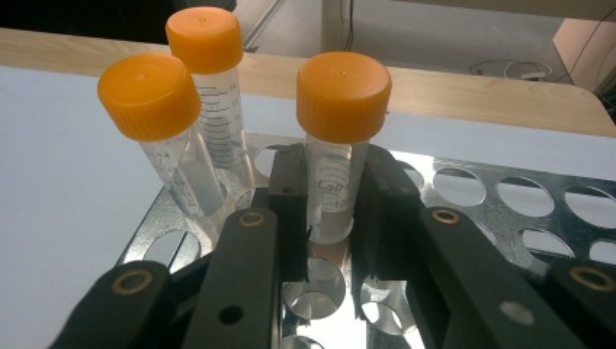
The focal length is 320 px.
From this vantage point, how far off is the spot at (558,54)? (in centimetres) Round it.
about 165 cm
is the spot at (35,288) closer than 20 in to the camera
yes
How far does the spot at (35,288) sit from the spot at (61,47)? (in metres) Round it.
about 0.33 m
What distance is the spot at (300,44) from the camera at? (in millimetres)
about 1745 mm
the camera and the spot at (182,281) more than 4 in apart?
no
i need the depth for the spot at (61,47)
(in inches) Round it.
about 15 in
